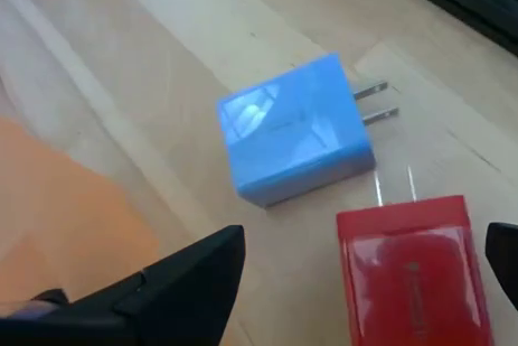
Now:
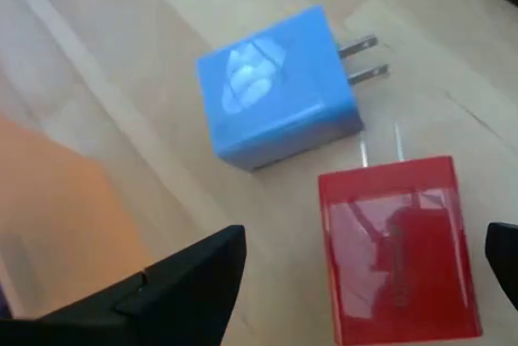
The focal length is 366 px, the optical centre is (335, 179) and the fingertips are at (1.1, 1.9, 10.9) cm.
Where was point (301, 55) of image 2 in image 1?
[318, 99]
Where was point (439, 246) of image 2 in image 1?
[454, 281]
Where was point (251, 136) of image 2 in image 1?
[268, 175]
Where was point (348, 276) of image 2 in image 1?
[367, 310]
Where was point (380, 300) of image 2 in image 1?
[399, 334]
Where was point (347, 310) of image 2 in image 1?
[366, 344]
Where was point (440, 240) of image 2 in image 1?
[454, 274]
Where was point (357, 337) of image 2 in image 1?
out of view
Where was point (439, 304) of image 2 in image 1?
[456, 338]
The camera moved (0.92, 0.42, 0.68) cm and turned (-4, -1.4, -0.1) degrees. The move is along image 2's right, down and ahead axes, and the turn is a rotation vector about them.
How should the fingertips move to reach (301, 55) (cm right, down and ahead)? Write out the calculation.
In image 1: (318, 99)
Lens distortion: small
With the camera's turn undone = (318, 99) rotated by (4, 1.4, 0.1) degrees = (327, 72)
Disparity in x = 327 - 301 = 26 px
Pixels from centre = 327 - 335 = -8 px
Depth = (focal length · move right - pixels from centre · move ahead) / disparity = (366 · 0.92 - (-8) · 0.68) / 26 = (336.72 - (-5.44)) / 26 = 342.16 / 26 = 13.2 cm
Right of the camera = (x - centre x) · depth / focal length = (301 - 335) · 13.2 / 366 = -1.2 cm
Down from the camera = (y - centre y) · depth / focal length = (55 - 179) · 13.2 / 366 = -4.5 cm
Offset = (right, down, depth) - fingertips = (-1.2, -4.5, 13.2) - (1.1, 1.9, 10.9) = (-2.3, -6.4, 2.3) cm
Between the fingers? no
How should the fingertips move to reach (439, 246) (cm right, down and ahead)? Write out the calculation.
In image 1: (454, 281)
Lens distortion: small
With the camera's turn undone = (454, 281) rotated by (4, 1.4, 0.1) degrees = (462, 255)
Disparity in x = 462 - 439 = 23 px
Pixels from centre = 462 - 335 = 127 px
Depth = (focal length · move right - pixels from centre · move ahead) / disparity = (366 · 0.92 - 127 · 0.68) / 23 = (336.72 - 86.36) / 23 = 250.36 / 23 = 10.9 cm
Right of the camera = (x - centre x) · depth / focal length = (439 - 335) · 10.9 / 366 = 3.1 cm
Down from the camera = (y - centre y) · depth / focal length = (246 - 179) · 10.9 / 366 = 2.0 cm
Offset = (right, down, depth) - fingertips = (3.1, 2.0, 10.9) - (1.1, 1.9, 10.9) = (2.0, 0.1, 0.0) cm
Between the fingers? maybe
